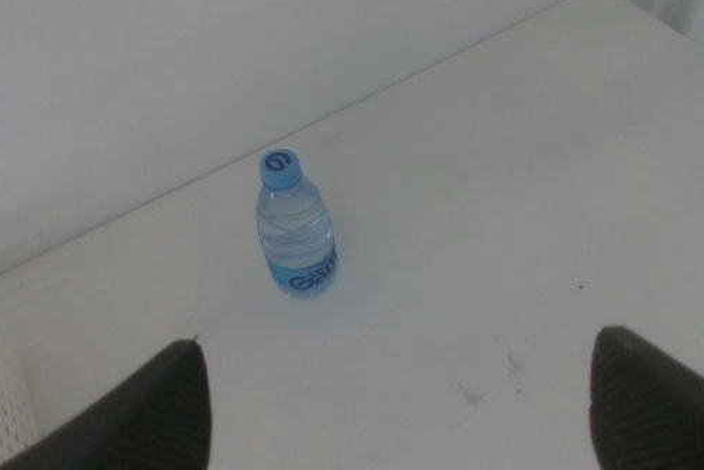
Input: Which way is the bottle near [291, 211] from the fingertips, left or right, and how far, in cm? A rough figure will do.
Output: 7 cm to the left
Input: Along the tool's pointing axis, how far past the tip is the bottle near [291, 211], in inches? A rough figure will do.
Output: roughly 15 in
